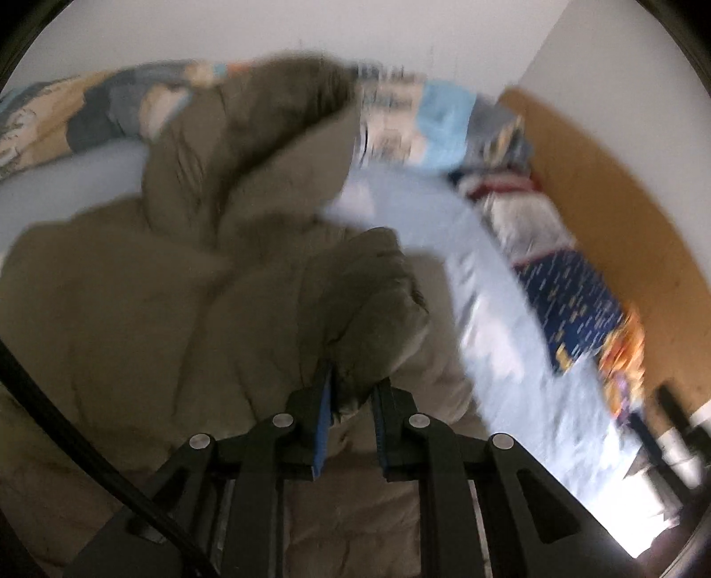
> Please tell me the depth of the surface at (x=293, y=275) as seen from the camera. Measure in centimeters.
20.4 cm
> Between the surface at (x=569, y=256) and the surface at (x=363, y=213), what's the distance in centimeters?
49.8 cm
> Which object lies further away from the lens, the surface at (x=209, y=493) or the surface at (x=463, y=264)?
the surface at (x=463, y=264)
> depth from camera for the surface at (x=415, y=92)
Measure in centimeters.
48.7 cm
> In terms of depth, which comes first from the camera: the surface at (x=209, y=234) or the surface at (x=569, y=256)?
the surface at (x=209, y=234)
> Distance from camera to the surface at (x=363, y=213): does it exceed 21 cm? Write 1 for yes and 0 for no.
1
